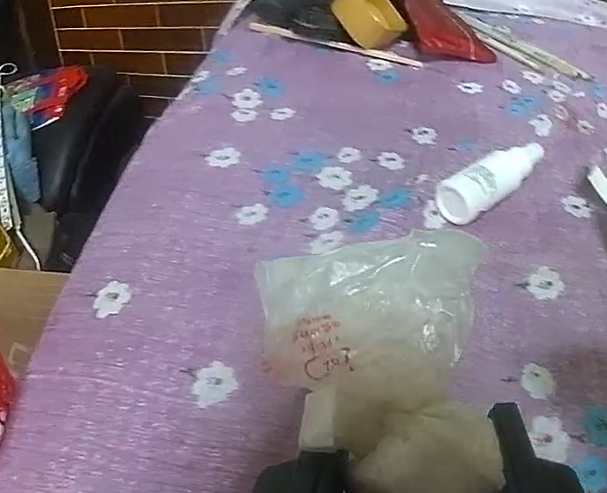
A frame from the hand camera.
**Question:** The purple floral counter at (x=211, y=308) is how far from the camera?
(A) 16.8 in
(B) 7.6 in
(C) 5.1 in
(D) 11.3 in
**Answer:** D

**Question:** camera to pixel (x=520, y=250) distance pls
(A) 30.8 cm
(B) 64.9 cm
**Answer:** A

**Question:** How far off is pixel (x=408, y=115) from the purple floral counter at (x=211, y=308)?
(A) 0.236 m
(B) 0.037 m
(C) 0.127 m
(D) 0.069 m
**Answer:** A

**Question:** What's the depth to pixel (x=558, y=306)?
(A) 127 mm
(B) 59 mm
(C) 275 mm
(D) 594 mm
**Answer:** C

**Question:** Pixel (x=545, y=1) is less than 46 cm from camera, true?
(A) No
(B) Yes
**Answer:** A

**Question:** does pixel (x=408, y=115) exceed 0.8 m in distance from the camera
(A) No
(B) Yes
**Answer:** A

